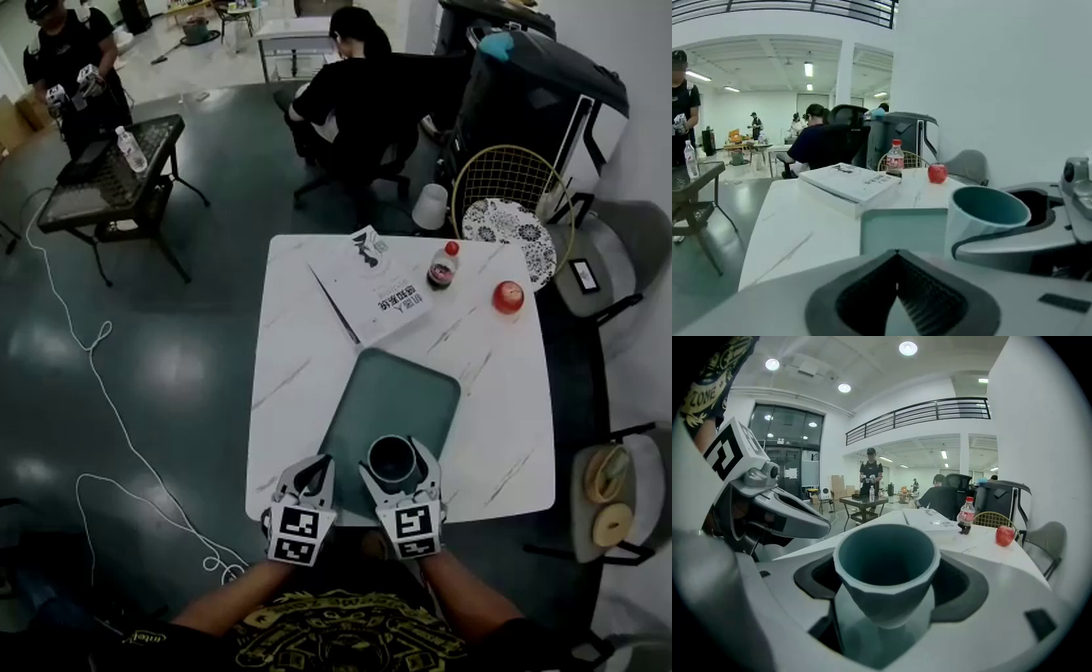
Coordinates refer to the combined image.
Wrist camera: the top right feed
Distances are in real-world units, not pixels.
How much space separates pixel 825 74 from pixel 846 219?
16.687 feet

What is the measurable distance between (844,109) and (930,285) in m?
1.102

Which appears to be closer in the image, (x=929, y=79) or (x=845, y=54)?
(x=929, y=79)

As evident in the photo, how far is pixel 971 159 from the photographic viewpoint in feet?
4.373

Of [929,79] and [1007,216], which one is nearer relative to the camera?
[1007,216]

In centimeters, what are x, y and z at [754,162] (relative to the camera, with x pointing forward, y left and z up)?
(376.9, 345.7, 17.0)

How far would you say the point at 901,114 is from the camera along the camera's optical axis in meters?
1.403

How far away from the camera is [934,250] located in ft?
0.859

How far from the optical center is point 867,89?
15.450 ft

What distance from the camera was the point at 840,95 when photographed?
253.1 cm

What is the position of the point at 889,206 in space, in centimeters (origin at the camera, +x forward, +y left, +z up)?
(41.4, -1.9, -10.2)

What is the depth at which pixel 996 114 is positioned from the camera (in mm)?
1146

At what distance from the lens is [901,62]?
7.864 ft

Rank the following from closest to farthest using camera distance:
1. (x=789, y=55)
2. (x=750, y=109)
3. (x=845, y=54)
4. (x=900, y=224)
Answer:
(x=900, y=224), (x=845, y=54), (x=789, y=55), (x=750, y=109)

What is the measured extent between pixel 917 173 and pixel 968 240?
1.989 feet

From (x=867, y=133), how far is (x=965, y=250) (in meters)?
1.287

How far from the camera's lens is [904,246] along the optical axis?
273 mm
